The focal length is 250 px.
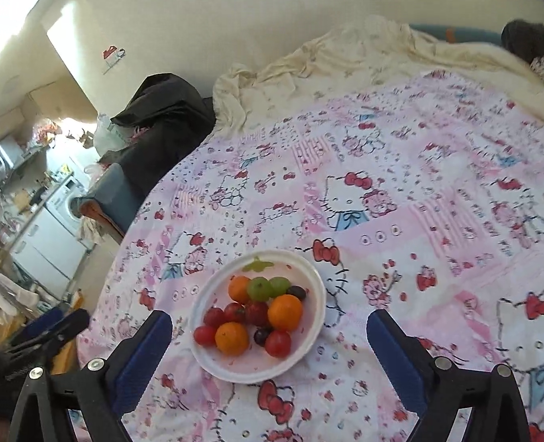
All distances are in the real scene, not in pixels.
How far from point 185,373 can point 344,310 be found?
22.5 cm

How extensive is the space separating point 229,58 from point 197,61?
0.199 metres

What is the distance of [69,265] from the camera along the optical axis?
1.970 m

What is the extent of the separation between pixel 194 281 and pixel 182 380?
0.170 meters

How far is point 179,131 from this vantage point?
3.557 ft

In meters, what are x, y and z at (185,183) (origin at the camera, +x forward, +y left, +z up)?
(0.656, 0.240, 0.108)

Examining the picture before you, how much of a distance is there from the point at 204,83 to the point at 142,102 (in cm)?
45.1

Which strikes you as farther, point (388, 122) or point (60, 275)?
point (60, 275)

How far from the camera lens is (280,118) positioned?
87.5cm

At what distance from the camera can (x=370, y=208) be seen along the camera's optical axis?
35.2 centimetres

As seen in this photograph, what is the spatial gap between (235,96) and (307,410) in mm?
1405

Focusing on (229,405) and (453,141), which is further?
(453,141)

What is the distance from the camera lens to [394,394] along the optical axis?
165 mm

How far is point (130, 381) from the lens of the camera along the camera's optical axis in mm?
63

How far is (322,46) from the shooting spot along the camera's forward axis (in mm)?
1105

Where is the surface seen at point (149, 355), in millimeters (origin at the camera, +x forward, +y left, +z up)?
(83, 51, -55)

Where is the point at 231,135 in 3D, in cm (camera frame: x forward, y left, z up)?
(94.9, 16.1, 34.9)

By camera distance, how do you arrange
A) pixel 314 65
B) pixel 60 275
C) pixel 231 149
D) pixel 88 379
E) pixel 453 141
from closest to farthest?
1. pixel 88 379
2. pixel 453 141
3. pixel 231 149
4. pixel 314 65
5. pixel 60 275

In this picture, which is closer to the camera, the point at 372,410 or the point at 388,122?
the point at 372,410

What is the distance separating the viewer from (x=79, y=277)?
1946 millimetres

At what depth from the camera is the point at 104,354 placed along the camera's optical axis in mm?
332

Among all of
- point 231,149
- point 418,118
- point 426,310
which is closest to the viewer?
point 426,310

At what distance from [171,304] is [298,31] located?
1568 mm
